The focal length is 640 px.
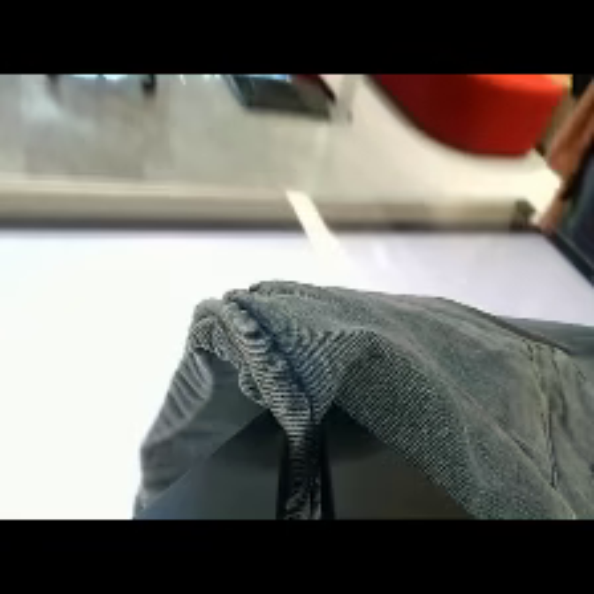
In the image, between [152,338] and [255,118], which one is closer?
[152,338]

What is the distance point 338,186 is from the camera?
1.16 metres

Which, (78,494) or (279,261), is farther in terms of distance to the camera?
(279,261)

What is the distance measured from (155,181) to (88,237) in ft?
0.65

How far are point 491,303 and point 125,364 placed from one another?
58.5 cm

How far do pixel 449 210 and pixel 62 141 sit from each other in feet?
2.28

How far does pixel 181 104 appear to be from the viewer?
124.9 centimetres

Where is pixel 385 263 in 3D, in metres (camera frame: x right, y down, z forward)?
(0.174, -0.069, 1.017)

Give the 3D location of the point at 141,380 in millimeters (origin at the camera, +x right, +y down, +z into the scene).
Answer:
(-153, 83, 720)

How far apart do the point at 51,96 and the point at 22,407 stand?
0.71 meters

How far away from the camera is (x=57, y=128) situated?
1078mm

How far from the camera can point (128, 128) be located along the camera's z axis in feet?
3.73

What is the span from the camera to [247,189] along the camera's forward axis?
3.546 feet

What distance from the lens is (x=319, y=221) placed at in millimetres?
1061

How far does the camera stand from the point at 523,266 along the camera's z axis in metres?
1.11

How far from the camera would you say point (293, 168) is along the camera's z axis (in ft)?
3.85

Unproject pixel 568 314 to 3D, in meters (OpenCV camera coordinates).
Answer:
(0.473, 0.011, 1.031)

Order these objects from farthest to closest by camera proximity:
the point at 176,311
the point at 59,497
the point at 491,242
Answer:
the point at 491,242, the point at 176,311, the point at 59,497

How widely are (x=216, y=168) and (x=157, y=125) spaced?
0.16 m

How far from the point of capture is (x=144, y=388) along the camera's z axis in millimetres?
712

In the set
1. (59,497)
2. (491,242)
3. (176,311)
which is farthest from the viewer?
(491,242)

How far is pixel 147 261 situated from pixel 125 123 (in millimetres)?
398

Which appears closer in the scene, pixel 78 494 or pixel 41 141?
pixel 78 494
